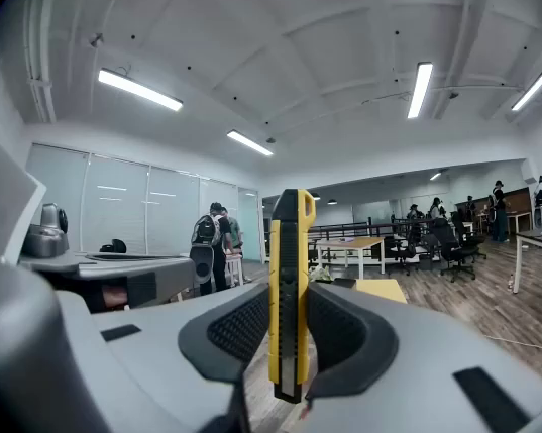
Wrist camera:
### Guess how far point column 416, row 301 is from the lens. A rough figure will do.
Approx. 1.3 meters.

### Compute the depth of point column 158, row 110 in camera coordinates. A rough figure will do.
Approx. 2.2 meters.

### Does point column 218, row 117 fall at a range of less than 4 meters from the camera? (Y/N)
Y.

### Based on this photo, what's the distance between point column 206, row 125 and point column 266, row 277? A rough figure will do.
Approx. 3.6 meters.

### Give me the range from the camera to point column 374, row 160. A rough figure will do.
Approx. 3.0 meters.

